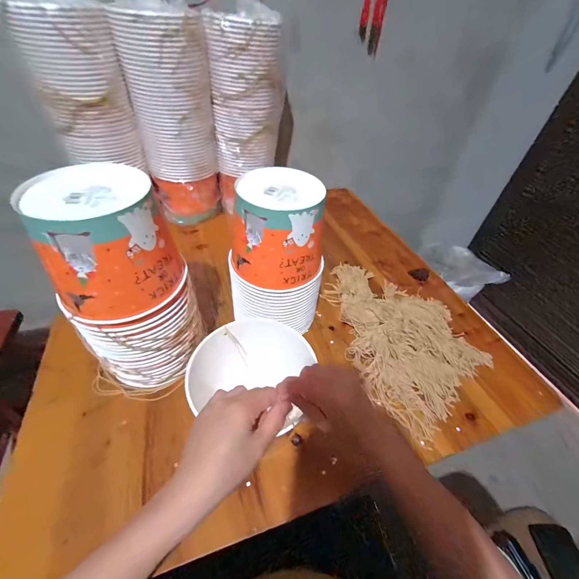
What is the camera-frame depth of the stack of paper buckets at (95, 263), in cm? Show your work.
Opposite edges: (64, 167), (168, 386)
Physical size across the view: about 35.2 cm
Size in the image = sqrt((168 - 64)^2 + (386 - 167)^2) = 242 px
Focal length: about 280 px
Depth = focal length * physical size / size in the image = 280 * 35.2 / 242 = 40.7 cm
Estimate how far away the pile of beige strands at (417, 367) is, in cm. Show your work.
Opposite edges: (331, 273), (458, 401)
Physical size across the view: about 36.6 cm
Size in the image = sqrt((458 - 331)^2 + (401 - 273)^2) = 180 px
Depth = focal length * physical size / size in the image = 280 * 36.6 / 180 = 56.9 cm
